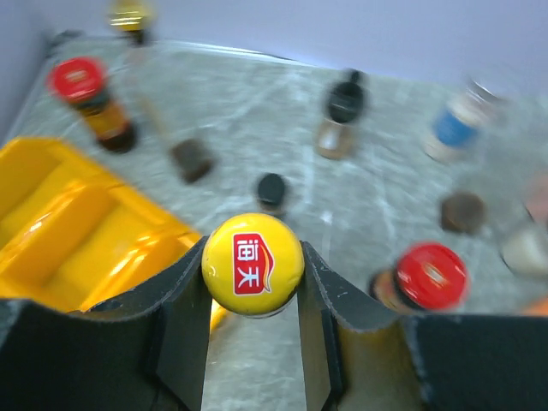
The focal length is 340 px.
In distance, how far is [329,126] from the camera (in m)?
0.464

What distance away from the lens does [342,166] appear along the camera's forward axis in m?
0.522

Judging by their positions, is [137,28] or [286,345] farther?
[286,345]

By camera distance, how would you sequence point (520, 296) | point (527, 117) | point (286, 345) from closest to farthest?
point (286, 345) → point (520, 296) → point (527, 117)

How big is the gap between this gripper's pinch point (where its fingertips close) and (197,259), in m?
0.040

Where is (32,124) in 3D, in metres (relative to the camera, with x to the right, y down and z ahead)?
(-0.393, -0.136, 0.543)

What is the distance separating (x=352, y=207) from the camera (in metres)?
0.495

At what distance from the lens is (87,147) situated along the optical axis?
52.8 cm

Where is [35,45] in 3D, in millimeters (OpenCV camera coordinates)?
(-437, -298, 611)

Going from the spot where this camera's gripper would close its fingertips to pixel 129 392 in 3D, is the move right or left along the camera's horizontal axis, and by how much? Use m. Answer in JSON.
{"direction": "left", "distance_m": 0.020}

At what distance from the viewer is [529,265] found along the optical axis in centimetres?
43.2

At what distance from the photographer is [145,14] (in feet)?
0.913

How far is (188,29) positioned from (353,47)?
0.969ft

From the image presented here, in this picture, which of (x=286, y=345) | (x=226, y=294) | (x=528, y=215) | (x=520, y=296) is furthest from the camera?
(x=528, y=215)

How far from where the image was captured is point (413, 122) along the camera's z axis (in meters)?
0.557

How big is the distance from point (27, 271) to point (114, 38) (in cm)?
46.3

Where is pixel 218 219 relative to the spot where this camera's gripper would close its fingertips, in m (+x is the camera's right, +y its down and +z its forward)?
(-0.072, 0.000, 0.334)

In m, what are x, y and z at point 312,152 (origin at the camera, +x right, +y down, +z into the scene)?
(0.063, -0.087, 0.531)

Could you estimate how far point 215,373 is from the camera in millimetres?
405

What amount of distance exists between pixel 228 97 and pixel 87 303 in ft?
1.253

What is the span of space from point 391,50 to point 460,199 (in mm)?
278

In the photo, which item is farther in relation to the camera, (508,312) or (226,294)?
(508,312)

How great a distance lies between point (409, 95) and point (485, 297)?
0.347m

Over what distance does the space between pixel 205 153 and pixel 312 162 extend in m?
0.165

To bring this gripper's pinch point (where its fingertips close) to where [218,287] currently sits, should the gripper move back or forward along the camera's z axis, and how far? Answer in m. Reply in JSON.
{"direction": "back", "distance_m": 0.045}

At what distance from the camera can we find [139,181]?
0.505 meters

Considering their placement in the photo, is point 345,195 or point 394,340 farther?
point 345,195
